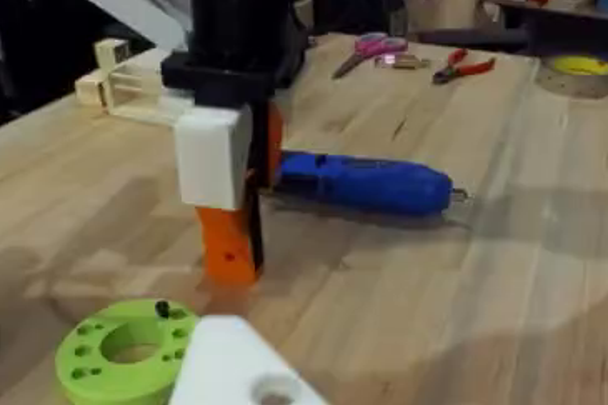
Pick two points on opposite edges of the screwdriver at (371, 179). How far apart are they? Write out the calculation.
Actual size: about 4.5 cm
Endpoints: (369, 210), (374, 158)
Size in the image = sqrt((374 - 369)^2 + (210 - 158)^2) = 52 px
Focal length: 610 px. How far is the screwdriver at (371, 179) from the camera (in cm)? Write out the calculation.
Distance = focal length * actual size / size in the image = 610 * 4.5 / 52 = 52.8 cm
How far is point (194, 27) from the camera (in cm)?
33.3
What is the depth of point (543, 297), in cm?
44.7
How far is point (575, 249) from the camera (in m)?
0.499
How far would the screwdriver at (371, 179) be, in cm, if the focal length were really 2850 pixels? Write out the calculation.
Distance = focal length * actual size / size in the image = 2850 * 4.5 / 52 = 246.6 cm
